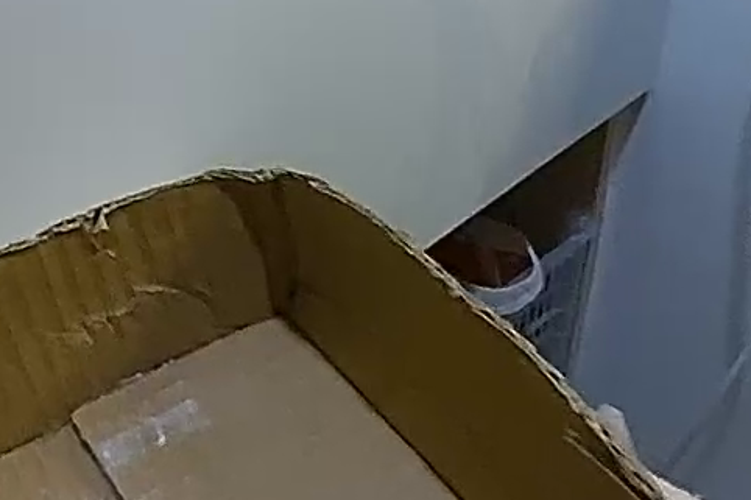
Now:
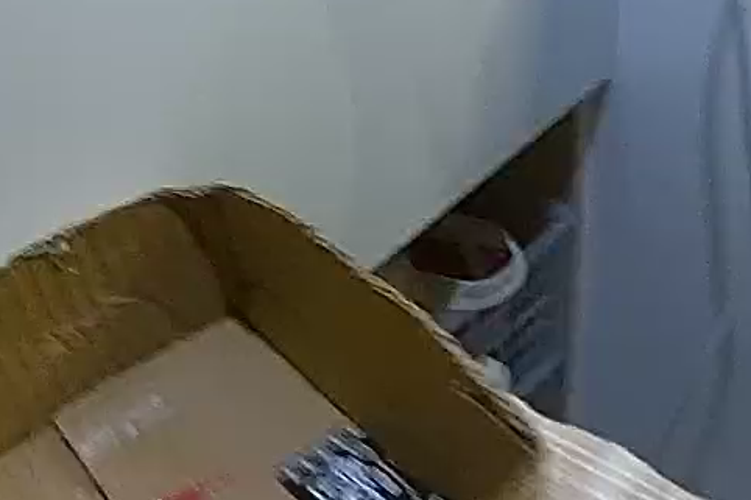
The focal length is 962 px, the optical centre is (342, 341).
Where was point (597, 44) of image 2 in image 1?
[644, 54]
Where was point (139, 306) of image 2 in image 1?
[179, 298]
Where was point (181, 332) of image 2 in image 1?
[221, 331]
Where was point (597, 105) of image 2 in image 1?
[633, 116]
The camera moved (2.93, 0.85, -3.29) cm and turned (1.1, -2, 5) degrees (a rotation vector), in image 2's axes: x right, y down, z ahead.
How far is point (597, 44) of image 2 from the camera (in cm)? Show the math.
Same point in image 1: (644, 54)
Lens distortion: too large to triangulate
Depth ~ 65.5 cm
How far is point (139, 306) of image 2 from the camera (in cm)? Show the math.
Same point in image 1: (179, 298)
Lens distortion: small
Corrected for the turn = (179, 298) rotated by (-1.1, 2, -5) degrees = (211, 329)
Disparity in x = 211 - 139 = 72 px
Pixels from centre = 211 - 342 = -131 px
Depth = (focal length * move right - pixels from centre * move ahead) / disparity = (962 * 2.93 - (-131) * (-3.29)) / 72 = (2818.66 - 430.99) / 72 = 2387.67 / 72 = 33.2 cm
